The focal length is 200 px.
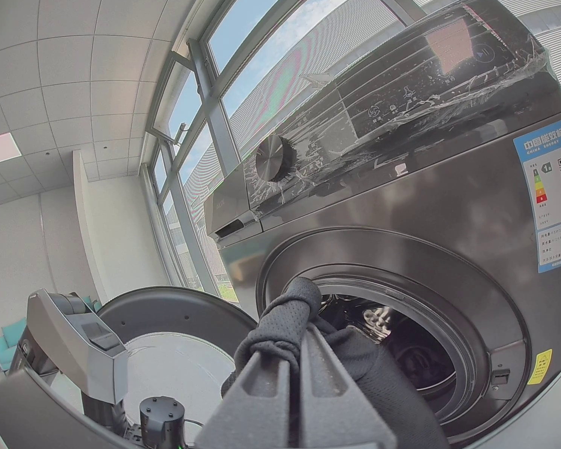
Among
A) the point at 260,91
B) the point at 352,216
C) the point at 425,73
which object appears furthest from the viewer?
the point at 260,91

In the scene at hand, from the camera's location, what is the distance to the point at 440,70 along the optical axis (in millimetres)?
94

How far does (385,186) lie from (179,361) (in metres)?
0.420

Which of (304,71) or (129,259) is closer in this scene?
(304,71)

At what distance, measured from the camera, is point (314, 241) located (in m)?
0.244

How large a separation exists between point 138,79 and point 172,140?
3.108 ft

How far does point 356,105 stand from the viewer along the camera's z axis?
0.505 feet

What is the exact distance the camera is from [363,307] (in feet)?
1.846

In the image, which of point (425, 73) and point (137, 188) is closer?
point (425, 73)

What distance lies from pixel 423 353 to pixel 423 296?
0.768ft

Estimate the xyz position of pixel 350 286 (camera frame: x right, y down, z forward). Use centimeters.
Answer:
(8.4, 7.5, 22.1)

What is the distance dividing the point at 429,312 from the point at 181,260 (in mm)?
3778

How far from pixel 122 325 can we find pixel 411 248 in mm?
471

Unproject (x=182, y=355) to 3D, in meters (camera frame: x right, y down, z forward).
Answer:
(-0.181, 0.240, 0.298)

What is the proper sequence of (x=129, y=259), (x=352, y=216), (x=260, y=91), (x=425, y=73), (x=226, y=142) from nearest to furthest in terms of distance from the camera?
(x=425, y=73), (x=352, y=216), (x=260, y=91), (x=226, y=142), (x=129, y=259)

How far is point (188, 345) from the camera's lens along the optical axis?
31.3cm

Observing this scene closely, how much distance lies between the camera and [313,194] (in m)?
0.217

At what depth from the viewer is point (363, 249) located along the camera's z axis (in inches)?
7.88

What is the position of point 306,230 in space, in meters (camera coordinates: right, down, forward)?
(0.032, 0.008, 0.243)

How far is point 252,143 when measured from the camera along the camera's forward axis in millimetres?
1426

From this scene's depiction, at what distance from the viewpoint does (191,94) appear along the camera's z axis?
5.996 feet

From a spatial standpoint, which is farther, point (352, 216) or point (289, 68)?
point (289, 68)

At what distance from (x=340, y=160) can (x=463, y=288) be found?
0.170m
